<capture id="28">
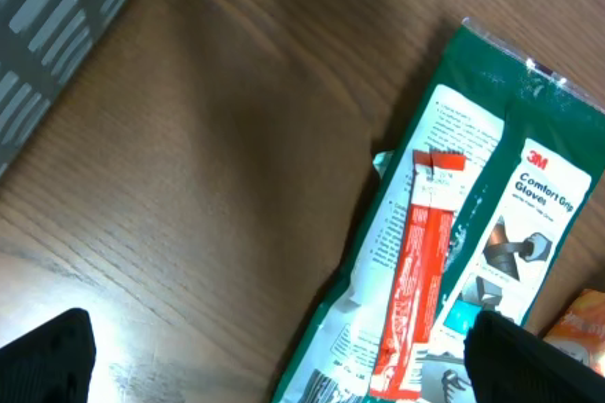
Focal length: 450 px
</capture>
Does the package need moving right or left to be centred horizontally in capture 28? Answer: left
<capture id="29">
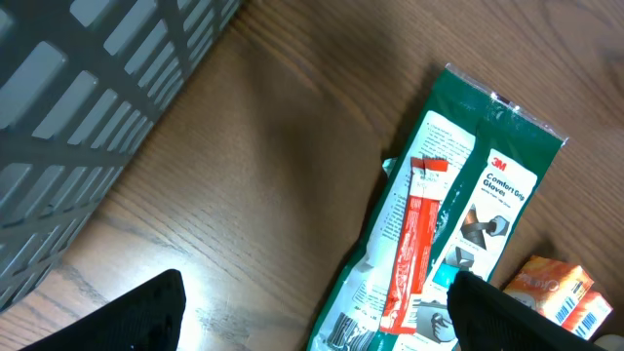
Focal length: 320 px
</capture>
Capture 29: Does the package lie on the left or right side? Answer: right
